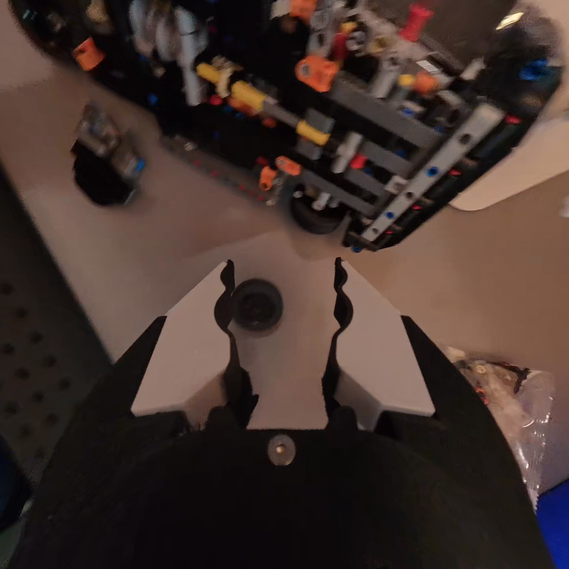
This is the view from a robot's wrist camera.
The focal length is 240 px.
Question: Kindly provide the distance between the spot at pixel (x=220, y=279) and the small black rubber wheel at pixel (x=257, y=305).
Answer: 3.5 in

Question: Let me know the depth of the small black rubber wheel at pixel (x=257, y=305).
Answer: 7.7 in

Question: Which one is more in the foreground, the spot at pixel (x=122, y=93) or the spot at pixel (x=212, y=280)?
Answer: the spot at pixel (x=212, y=280)

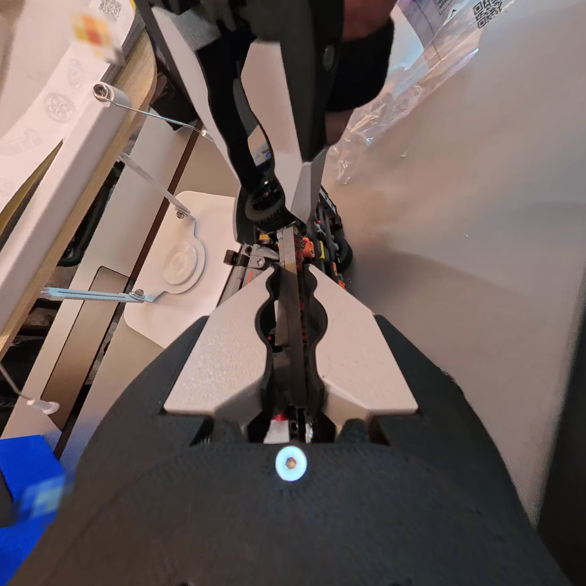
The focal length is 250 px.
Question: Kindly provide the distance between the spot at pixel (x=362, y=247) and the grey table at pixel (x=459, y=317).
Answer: 4.3 in

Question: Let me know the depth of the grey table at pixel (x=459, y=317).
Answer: 8.3 in

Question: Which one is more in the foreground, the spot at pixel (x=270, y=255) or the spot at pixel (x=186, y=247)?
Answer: the spot at pixel (x=270, y=255)

